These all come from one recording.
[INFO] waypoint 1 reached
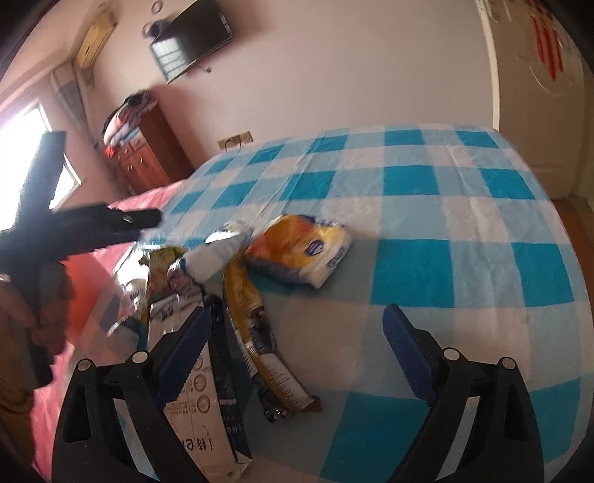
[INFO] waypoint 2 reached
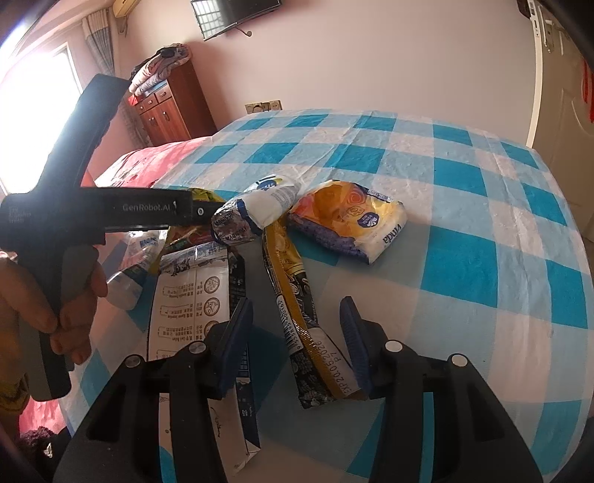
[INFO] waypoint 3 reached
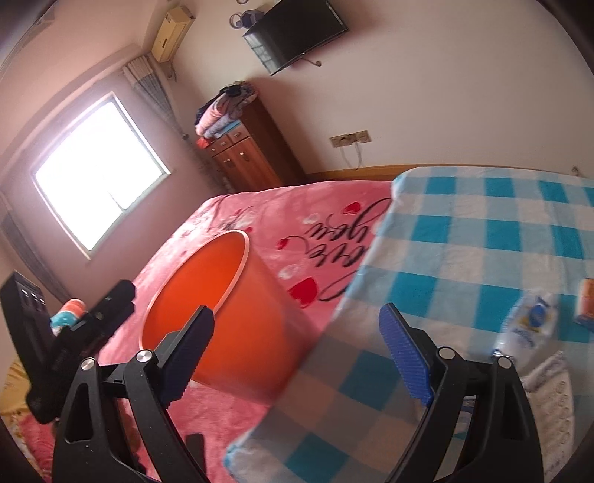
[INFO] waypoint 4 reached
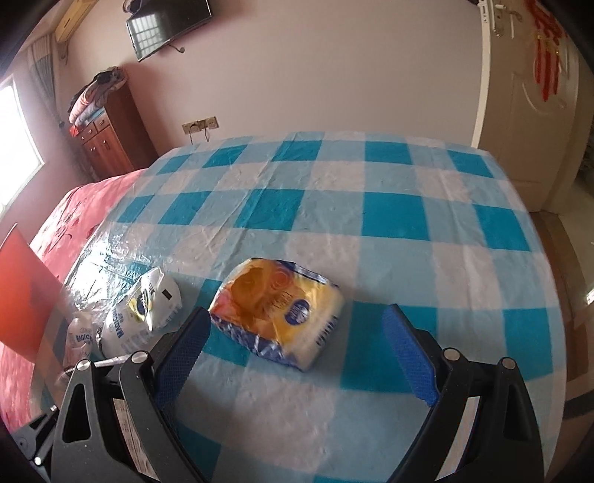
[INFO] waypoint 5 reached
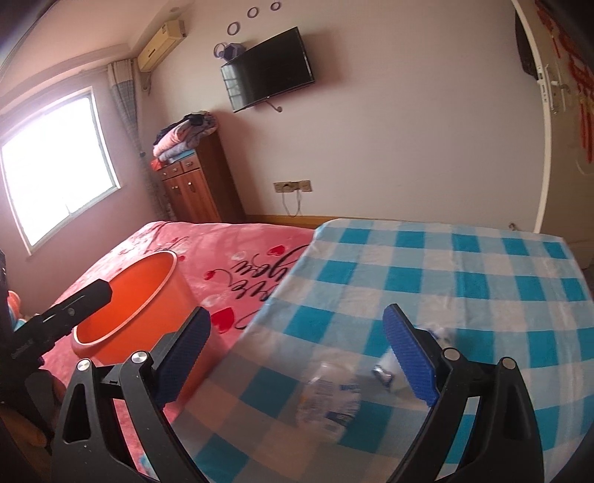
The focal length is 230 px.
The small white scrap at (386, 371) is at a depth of 8 in.
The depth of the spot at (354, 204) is 62 in.
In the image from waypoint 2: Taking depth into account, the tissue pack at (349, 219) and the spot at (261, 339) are 4 in apart.
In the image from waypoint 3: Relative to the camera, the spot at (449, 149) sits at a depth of 44 in.
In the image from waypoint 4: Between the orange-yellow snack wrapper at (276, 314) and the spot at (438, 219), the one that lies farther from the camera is the spot at (438, 219).
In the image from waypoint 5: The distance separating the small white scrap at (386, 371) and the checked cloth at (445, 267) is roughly 8 in.
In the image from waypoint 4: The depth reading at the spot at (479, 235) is 6 in.
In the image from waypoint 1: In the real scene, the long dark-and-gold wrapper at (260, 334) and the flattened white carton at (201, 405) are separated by 2 in, point to point.
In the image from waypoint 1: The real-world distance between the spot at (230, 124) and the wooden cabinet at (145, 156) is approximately 36 in.
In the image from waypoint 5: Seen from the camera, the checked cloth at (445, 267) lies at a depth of 12 in.
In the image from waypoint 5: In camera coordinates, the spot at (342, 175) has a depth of 59 in.
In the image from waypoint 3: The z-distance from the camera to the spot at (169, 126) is 82 in.
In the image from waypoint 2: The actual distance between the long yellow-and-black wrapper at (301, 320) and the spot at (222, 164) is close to 10 in.
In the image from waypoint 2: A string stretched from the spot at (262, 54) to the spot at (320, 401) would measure 68 in.
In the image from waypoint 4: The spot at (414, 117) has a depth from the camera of 39 in.
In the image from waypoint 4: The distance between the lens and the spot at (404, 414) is 4 in.
